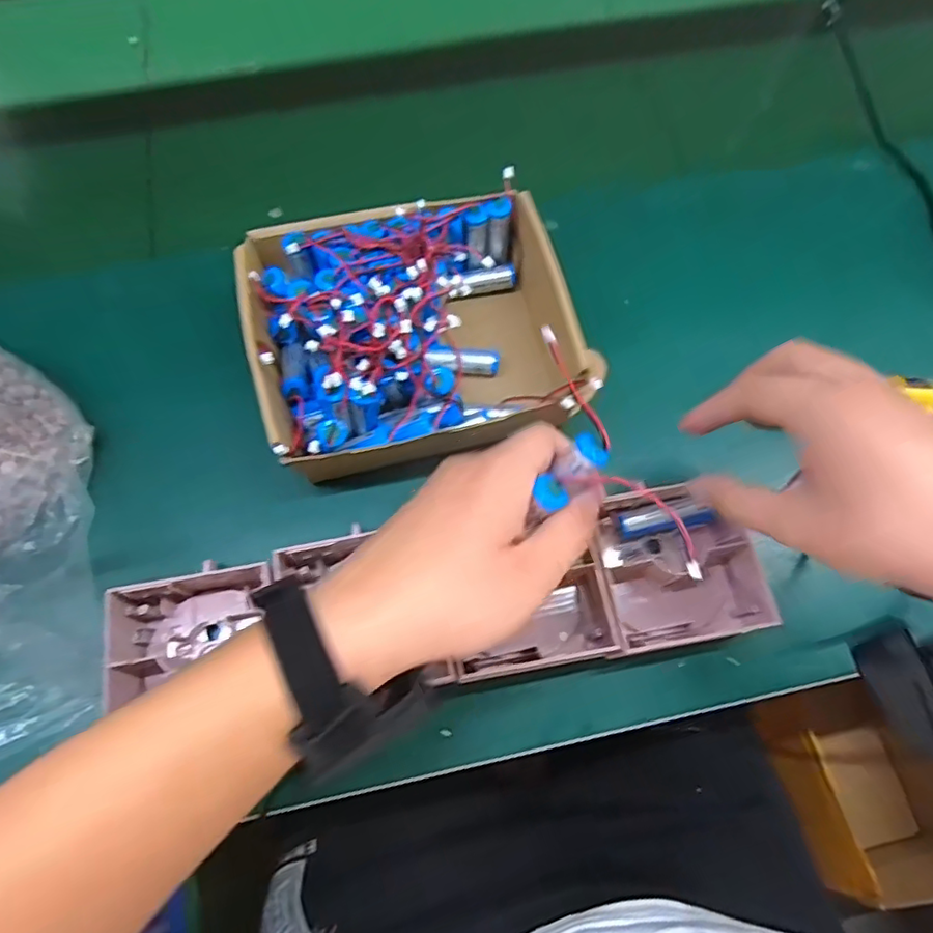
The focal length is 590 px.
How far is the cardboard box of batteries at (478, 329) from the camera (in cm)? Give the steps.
Endpoints: (247, 365), (569, 291)
True size ≈ 24.9 cm
Apparent size = √((569 - 247)² + (365 - 291)²) = 330 px
Depth = focal length × true size / apparent size = 590 × 24.9 / 330 = 44.5 cm
